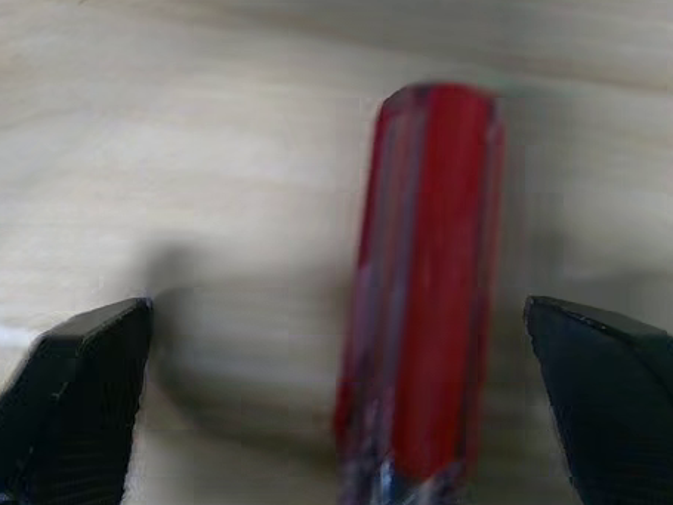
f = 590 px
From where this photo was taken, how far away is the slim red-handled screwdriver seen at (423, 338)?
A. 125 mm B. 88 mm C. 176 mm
B
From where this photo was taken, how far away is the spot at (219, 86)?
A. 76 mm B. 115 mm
B
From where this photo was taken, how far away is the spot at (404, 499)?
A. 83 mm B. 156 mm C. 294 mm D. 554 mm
A
